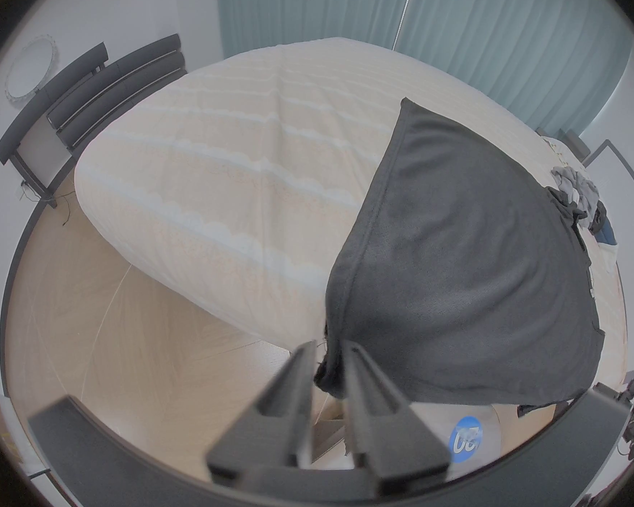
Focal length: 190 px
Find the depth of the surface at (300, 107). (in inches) About 8.4 in.
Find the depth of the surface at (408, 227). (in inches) About 5.8 in.
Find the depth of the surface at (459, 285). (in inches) About 5.1 in.
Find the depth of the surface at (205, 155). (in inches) About 6.5 in.
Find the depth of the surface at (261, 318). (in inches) About 4.7 in.
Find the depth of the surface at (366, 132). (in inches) About 8.0 in.
